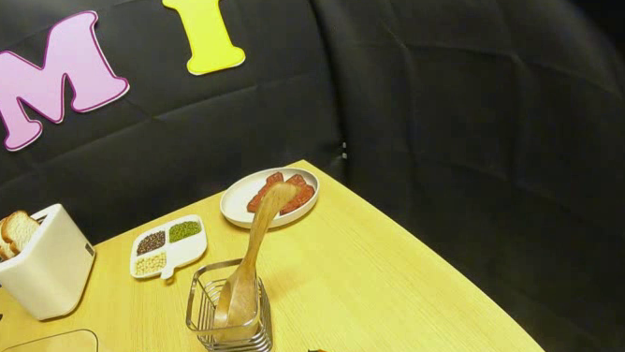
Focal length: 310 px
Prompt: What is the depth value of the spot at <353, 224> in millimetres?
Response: 494mm

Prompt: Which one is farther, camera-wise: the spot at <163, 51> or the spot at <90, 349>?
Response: the spot at <163, 51>

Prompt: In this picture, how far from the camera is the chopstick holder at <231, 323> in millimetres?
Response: 257mm

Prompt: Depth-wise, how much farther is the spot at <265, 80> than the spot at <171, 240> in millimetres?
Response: 312mm

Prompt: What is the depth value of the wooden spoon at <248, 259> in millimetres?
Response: 283mm

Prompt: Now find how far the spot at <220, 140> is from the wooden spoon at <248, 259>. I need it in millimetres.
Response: 576mm

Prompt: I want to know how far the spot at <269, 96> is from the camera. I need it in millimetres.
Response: 848mm

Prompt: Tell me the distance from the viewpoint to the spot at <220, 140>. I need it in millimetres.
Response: 788mm

